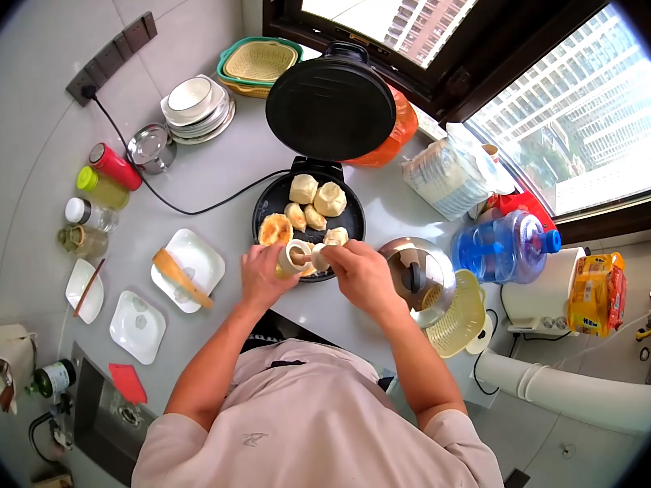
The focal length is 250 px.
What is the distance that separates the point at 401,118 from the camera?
603mm

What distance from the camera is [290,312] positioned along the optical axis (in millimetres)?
1254

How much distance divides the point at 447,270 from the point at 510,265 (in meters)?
0.18

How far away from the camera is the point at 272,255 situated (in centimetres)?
47.3

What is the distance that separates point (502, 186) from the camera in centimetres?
53.9

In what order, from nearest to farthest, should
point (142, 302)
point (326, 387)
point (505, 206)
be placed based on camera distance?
point (326, 387) → point (142, 302) → point (505, 206)

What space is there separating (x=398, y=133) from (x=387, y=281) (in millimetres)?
434

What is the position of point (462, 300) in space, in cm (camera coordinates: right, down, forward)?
(44.8, 18.2, 71.6)

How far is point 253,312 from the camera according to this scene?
1.461 ft

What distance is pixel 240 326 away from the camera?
41.7cm

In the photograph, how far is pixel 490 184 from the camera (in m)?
0.55

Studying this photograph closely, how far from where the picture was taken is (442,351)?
66.1 cm

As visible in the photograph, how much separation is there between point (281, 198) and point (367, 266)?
13.91 inches

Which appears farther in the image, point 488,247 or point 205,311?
point 488,247

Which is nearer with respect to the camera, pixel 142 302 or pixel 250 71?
pixel 142 302

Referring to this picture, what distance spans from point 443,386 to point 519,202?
0.60 m

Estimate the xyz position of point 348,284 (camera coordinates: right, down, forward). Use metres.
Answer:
(0.036, 0.063, 0.384)

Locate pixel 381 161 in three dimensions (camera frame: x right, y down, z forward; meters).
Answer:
(0.169, -0.249, 0.711)

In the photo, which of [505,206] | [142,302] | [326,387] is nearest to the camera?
[326,387]

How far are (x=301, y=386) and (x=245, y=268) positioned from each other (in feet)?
0.84

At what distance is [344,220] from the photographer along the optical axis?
662mm

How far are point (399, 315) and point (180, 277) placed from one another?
1.723ft
